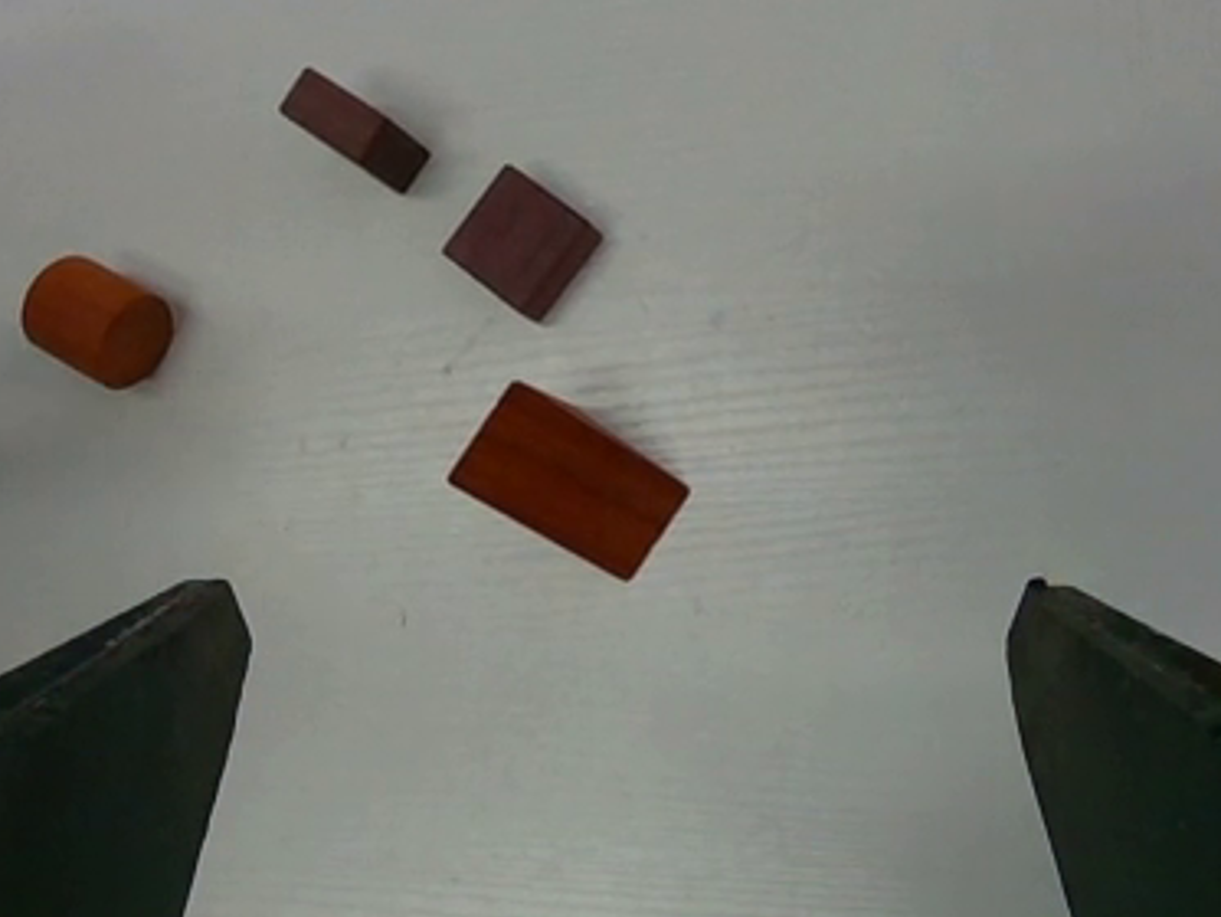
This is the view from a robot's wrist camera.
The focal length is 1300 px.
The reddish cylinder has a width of 0.039 meters.
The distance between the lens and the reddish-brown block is 0.314 meters.
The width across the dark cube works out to 0.032 meters.
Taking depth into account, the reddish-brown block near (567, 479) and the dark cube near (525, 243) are 0.064 meters apart.
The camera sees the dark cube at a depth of 0.333 meters.
